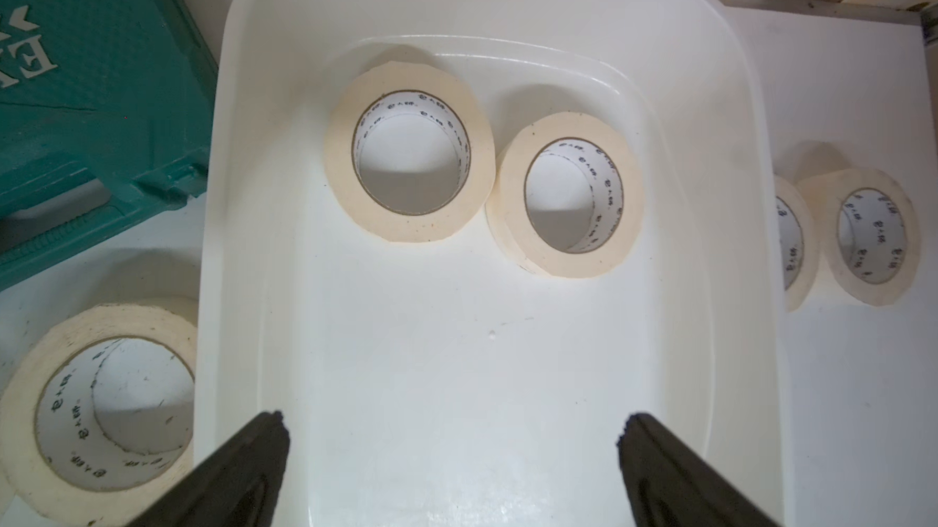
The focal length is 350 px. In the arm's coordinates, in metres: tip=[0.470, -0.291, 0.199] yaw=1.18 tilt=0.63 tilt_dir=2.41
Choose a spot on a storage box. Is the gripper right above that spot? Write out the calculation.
Storage box: pixel (233, 98)
Where the gripper would land: (401, 333)
Offset right in the image ≈ -0.089 m
Offset up in the image ≈ 0.120 m
Image right, in the arm's axes = (cos(yaw), sin(yaw)) = (cos(1.18), sin(1.18)) = (0.381, 0.925)
Image up, in the arm's axes = (-sin(yaw), cos(yaw)) = (-0.925, 0.381)
Move = offset right × image right + offset up × image up = -0.089 × (0.381, 0.925) + 0.120 × (-0.925, 0.381) = (-0.145, -0.037) m
New position = tip + move = (0.470, -0.291) + (-0.145, -0.037) = (0.325, -0.328) m
Distance to move = √((-0.145)² + (-0.037)²) = 0.150 m
Lined up (within 0.02 m)? 0.150 ≥ 0.02, so no
